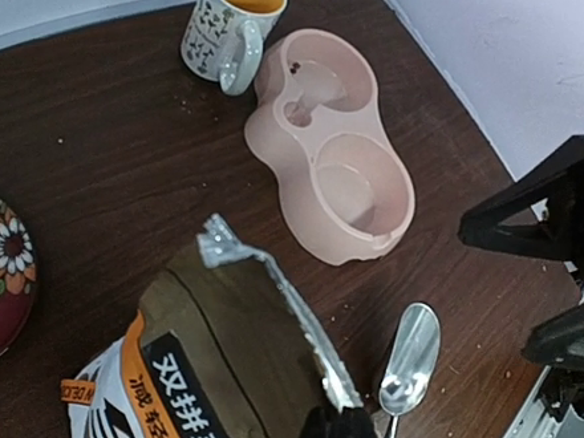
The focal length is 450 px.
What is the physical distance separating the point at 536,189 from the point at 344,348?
322mm

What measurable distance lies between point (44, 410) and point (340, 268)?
1.080ft

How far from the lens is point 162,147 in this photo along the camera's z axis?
44.7 cm

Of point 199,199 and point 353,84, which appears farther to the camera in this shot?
point 353,84

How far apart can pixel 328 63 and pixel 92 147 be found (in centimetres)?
32.5

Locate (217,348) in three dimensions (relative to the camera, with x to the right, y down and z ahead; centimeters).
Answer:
(-2.0, 3.3, 11.2)

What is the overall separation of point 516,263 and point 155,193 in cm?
52.7

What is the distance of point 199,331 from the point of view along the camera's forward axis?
0.376 ft

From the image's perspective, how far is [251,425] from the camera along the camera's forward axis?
4.26 inches

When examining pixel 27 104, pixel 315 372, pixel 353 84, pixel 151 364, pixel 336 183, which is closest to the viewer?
pixel 315 372

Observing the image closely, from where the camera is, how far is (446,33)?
74.6 cm

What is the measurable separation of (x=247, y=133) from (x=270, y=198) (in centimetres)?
7.9

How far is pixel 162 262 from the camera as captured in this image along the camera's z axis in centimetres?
40.5

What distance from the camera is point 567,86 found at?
0.617 m

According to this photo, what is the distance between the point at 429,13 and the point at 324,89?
1.171ft

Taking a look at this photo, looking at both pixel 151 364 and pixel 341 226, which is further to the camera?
pixel 341 226

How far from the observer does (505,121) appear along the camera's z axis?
733mm

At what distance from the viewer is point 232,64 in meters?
0.463

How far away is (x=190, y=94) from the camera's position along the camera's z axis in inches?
19.09

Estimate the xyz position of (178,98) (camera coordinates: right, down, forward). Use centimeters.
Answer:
(-12.8, -13.2, 47.5)

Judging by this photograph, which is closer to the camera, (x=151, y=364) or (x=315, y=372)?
(x=315, y=372)

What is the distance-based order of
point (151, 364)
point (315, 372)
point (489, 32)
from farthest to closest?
point (489, 32) > point (151, 364) > point (315, 372)

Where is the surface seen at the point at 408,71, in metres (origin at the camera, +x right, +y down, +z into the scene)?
(0.187, -0.241, 0.682)
